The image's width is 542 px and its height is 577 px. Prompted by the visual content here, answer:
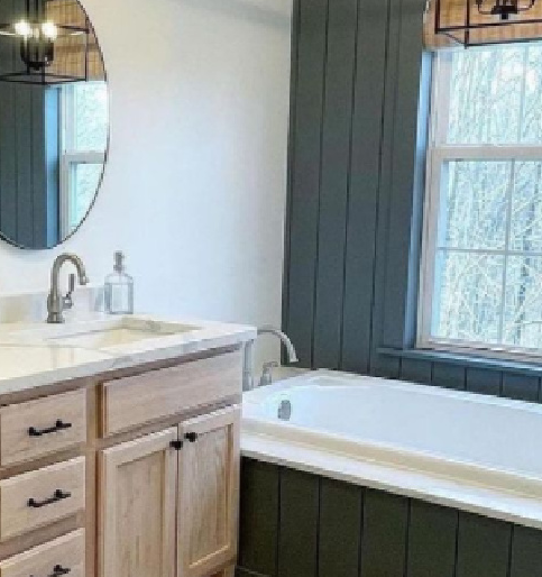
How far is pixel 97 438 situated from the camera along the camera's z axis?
6.90ft

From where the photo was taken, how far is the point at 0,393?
1.81 metres

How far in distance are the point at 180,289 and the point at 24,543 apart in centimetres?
142

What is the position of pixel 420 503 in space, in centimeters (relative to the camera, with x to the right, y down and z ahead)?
(38, 56, 237)

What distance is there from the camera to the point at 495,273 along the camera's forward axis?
136 inches

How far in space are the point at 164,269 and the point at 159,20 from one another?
2.71 feet

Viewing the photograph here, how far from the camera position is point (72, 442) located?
202cm

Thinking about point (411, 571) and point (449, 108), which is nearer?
point (411, 571)

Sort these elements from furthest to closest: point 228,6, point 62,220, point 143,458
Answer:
point 228,6, point 62,220, point 143,458

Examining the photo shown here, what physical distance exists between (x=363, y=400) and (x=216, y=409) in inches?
40.7

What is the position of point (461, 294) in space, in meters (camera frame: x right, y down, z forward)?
(0.72, 0.03, 3.53)

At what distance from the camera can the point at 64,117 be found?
2654mm

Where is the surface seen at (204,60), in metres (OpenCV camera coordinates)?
(-0.24, -0.80, 3.22)

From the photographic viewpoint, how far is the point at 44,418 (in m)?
1.94

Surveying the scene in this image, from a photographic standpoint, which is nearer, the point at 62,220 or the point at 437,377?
the point at 62,220

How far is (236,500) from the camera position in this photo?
103 inches

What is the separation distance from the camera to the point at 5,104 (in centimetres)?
248

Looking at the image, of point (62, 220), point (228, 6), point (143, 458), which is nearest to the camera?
point (143, 458)

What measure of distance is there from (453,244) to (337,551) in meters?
1.45

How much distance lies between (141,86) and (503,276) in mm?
1499

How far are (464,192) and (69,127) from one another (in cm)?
156

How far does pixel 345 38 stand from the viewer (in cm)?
359

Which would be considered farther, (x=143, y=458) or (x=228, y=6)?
(x=228, y=6)
